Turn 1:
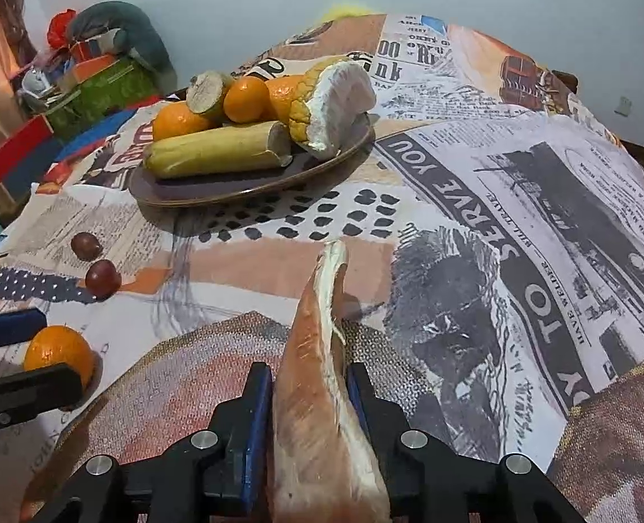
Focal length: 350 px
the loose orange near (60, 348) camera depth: 12.0cm.
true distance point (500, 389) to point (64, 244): 30.4cm.
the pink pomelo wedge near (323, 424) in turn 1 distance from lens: 7.6cm.
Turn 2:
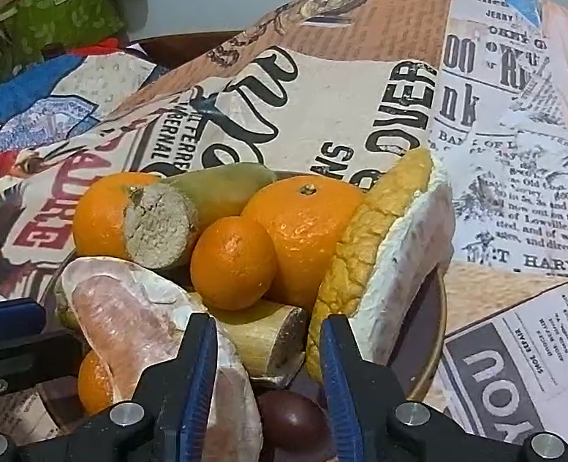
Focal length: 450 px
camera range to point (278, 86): 38.4cm.
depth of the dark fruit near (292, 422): 14.3cm.
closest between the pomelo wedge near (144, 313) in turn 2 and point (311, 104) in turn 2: The pomelo wedge near (144, 313) in turn 2.
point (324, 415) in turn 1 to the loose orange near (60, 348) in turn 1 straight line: 12.5cm.
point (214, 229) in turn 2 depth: 16.2cm.
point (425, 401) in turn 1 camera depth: 10.9cm.
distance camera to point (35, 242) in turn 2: 25.4cm.
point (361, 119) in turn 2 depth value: 33.8cm.
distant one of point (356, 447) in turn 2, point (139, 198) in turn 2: Point (139, 198) in turn 2.
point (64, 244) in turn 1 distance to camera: 22.6cm.
